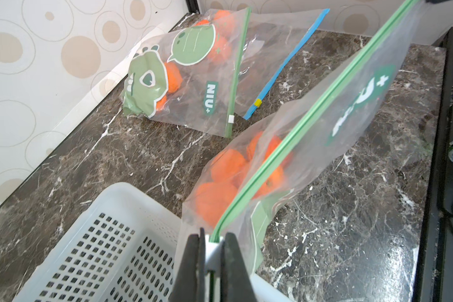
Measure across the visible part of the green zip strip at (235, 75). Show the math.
Physical size ≈ 25.8 cm
Edge pixels: (226, 137), (247, 7)
Size in the image = √((247 − 226)² + (137 − 7)²) = 132 px
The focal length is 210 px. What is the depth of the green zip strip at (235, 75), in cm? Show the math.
Distance = focal length × physical size / size in the image = 210 × 25.8 / 132 = 41.0 cm
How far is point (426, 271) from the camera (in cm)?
27.1
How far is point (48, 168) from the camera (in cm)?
51.2
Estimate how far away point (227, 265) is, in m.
0.073
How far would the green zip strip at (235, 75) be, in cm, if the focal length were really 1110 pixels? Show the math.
Distance = focal length × physical size / size in the image = 1110 × 25.8 / 132 = 217.0 cm
